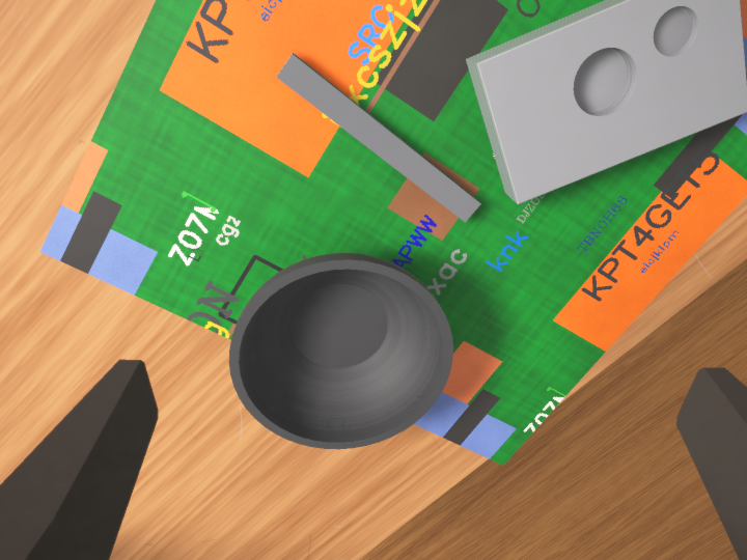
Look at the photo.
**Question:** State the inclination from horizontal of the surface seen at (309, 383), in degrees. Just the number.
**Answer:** 37

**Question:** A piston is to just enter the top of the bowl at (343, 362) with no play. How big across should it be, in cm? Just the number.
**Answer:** 9

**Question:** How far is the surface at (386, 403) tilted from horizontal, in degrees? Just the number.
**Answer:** 60

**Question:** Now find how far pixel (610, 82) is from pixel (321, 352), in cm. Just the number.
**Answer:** 17

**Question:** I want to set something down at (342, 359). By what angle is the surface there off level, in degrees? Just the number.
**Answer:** 0

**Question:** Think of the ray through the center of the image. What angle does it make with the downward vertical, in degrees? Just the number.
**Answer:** 26

